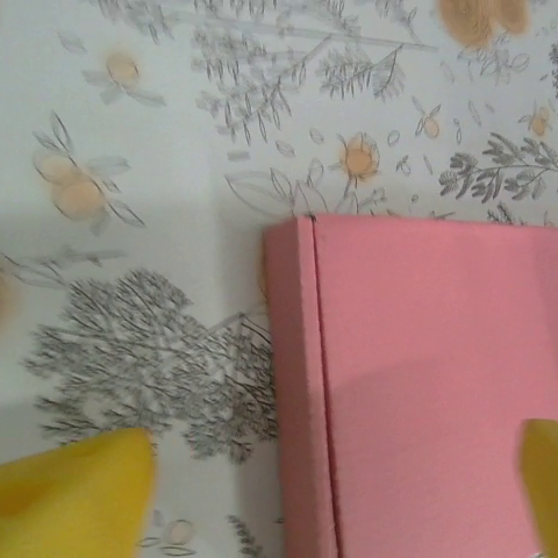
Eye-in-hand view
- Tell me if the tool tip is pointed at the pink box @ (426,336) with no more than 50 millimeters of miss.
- Yes.
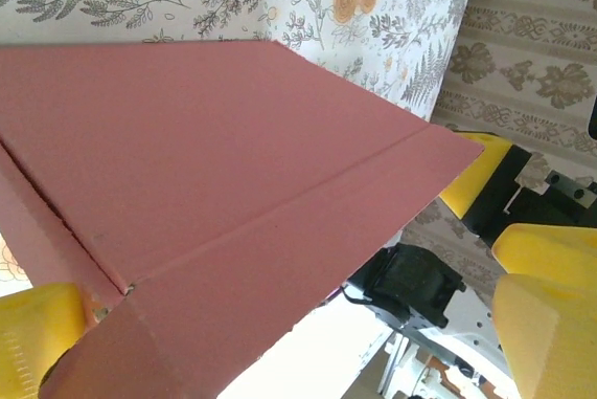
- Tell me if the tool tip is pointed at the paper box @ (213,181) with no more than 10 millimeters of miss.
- No.
